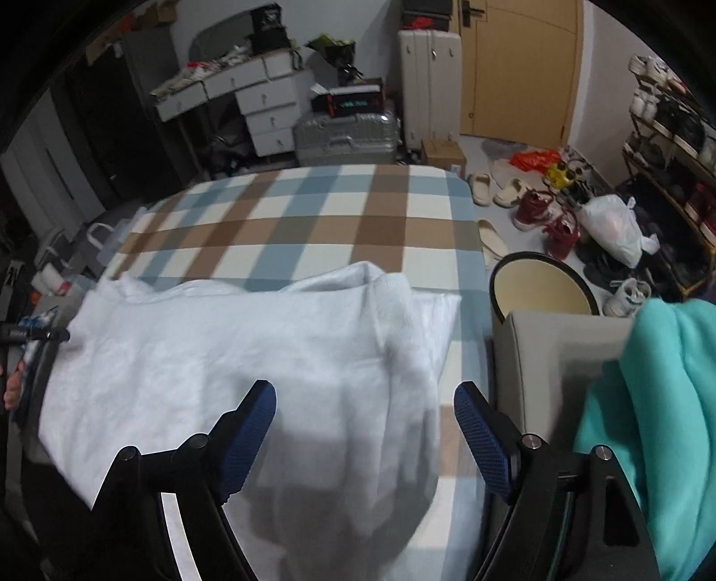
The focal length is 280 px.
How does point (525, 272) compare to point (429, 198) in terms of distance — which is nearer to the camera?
point (429, 198)

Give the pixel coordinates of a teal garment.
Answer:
(662, 402)

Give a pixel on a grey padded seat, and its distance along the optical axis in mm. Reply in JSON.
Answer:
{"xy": [560, 358], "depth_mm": 167}

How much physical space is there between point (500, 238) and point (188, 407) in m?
0.97

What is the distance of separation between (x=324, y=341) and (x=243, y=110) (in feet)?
4.93

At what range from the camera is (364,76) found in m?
1.20

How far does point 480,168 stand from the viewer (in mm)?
1180

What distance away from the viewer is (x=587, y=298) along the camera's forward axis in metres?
0.42

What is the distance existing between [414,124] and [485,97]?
27.12 inches

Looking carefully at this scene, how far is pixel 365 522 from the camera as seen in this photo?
0.13 meters

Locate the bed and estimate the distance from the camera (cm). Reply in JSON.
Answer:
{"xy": [313, 215], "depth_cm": 37.9}

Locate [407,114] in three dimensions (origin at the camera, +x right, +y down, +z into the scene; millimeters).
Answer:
(190, -886, 1027)

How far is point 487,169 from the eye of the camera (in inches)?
46.08

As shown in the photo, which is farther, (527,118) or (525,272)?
(527,118)

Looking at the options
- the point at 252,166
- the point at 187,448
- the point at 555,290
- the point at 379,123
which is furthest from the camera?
the point at 252,166

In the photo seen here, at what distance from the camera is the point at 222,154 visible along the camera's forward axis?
4.458 ft

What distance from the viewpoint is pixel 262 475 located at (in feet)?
0.48

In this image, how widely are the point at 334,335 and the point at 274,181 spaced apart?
15.70 inches

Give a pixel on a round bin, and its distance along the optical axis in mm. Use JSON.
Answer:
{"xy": [542, 286], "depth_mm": 477}

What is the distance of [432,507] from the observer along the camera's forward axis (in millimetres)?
162

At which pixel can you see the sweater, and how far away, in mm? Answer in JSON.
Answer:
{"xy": [224, 349], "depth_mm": 195}

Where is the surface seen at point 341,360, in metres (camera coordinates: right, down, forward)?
(-0.017, 0.036, 0.185)
